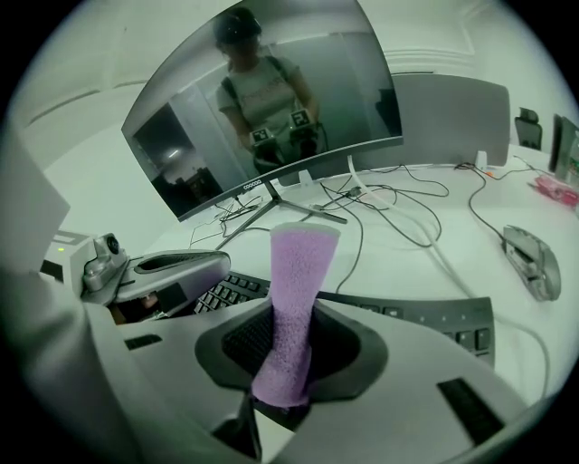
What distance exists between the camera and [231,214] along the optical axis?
0.54 metres

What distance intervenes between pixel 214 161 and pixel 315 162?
0.21 metres

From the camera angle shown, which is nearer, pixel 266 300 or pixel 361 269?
pixel 266 300

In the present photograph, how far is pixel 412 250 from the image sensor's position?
145 millimetres

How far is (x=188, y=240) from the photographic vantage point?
534mm

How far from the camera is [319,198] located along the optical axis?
34.9cm

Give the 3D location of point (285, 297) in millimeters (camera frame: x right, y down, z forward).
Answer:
(-5, 48, 92)

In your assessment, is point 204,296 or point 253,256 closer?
point 204,296

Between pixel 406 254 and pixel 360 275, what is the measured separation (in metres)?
0.07

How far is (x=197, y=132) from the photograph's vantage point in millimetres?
211

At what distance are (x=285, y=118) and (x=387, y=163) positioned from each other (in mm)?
316

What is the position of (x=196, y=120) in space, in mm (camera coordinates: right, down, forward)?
(-191, -222, 194)

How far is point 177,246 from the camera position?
0.55 meters

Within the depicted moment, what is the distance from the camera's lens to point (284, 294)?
3.67 inches

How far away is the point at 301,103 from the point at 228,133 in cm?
14.5

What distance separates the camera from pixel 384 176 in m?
0.32

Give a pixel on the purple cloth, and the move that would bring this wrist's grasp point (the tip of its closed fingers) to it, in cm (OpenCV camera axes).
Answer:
[298,273], offset (1.2, -2.3, -1.1)

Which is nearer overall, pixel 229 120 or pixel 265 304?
pixel 265 304
